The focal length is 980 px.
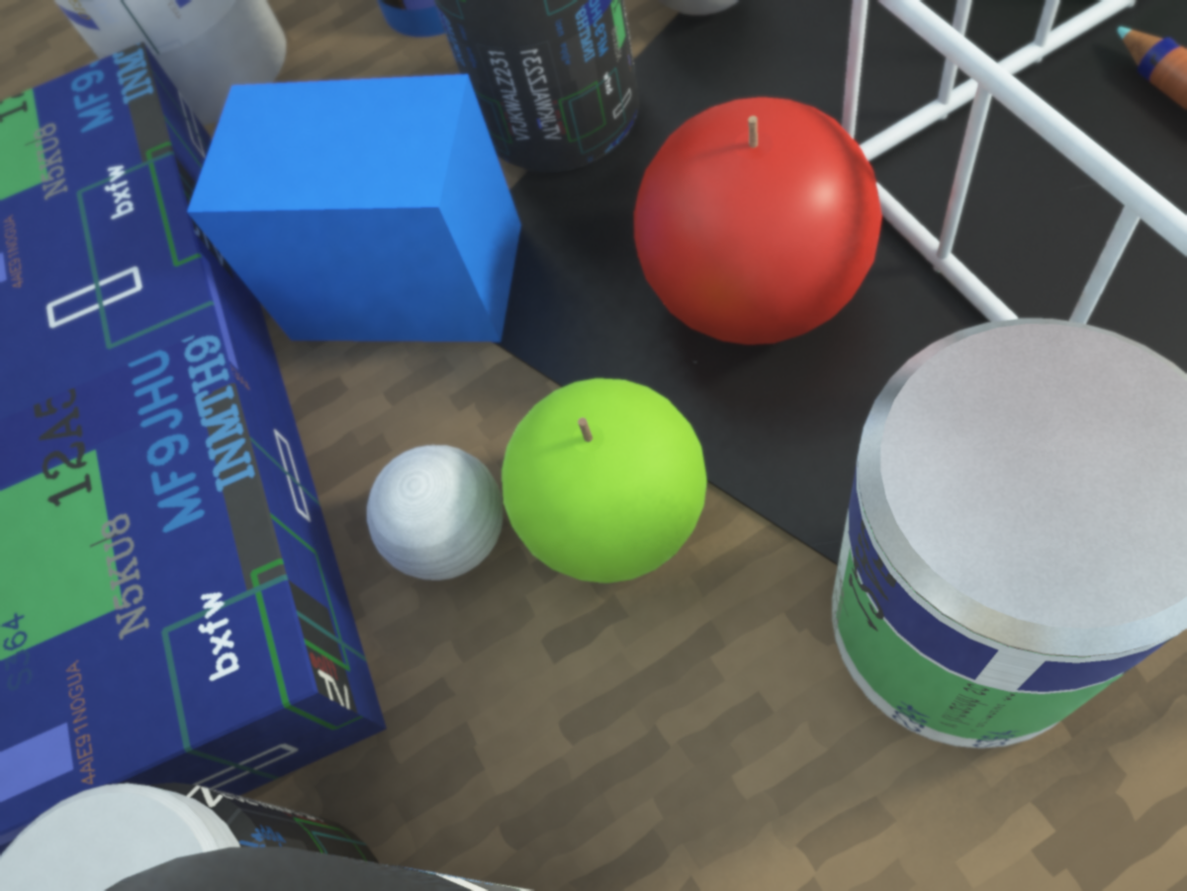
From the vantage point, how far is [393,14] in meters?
0.439

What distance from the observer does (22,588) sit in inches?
11.33

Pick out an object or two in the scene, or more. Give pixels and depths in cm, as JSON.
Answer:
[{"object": "can", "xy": [1014, 529], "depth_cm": 19.0}]

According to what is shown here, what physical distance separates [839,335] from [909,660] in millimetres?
144

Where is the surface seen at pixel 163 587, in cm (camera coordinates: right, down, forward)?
(-12.2, 4.0, 28.0)

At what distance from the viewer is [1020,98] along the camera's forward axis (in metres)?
0.260

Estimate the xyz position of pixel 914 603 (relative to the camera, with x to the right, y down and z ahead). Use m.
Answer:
(0.064, 0.032, 0.197)

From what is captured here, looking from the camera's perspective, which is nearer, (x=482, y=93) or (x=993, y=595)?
(x=993, y=595)

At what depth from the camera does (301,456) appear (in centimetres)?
34.9

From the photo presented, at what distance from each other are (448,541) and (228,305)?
4.86 inches

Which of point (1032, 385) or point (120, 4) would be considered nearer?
point (1032, 385)

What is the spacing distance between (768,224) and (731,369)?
68mm

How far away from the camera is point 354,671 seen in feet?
0.983

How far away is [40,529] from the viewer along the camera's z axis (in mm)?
296

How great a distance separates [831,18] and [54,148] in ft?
1.016

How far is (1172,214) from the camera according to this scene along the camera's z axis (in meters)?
0.237

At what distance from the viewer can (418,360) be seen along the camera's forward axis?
1.203ft

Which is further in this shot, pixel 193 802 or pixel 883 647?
pixel 883 647
